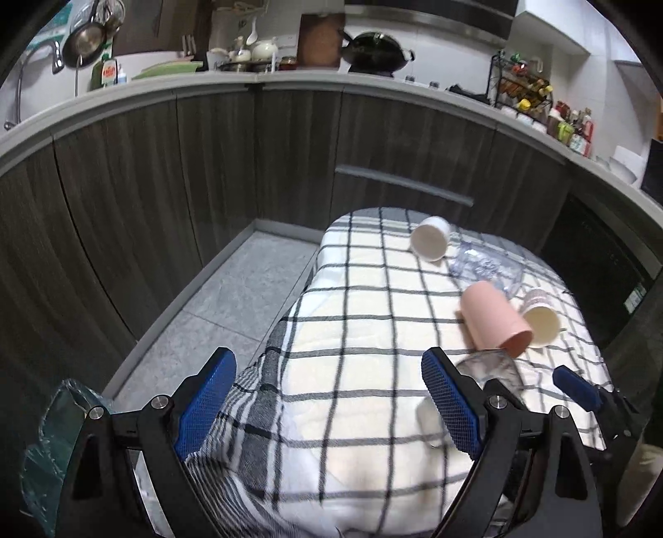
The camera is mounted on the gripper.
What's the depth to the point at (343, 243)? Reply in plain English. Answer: Its depth is about 44 centimetres.
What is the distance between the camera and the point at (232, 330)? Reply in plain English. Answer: Approximately 85 centimetres.
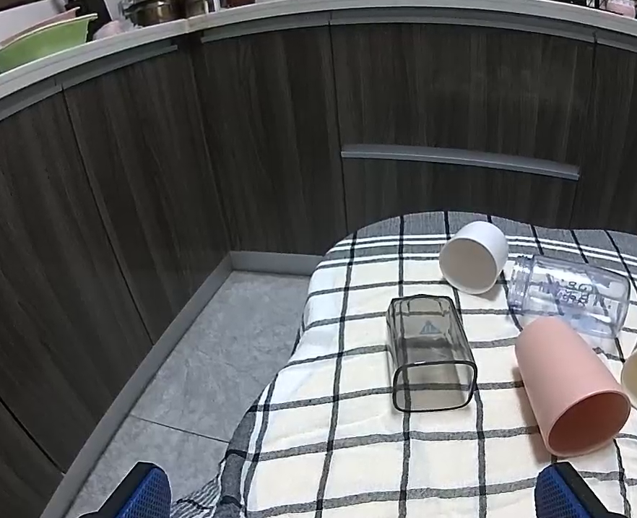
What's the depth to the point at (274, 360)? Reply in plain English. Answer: Its depth is about 111 centimetres.
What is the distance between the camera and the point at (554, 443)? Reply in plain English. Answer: Approximately 28 centimetres.
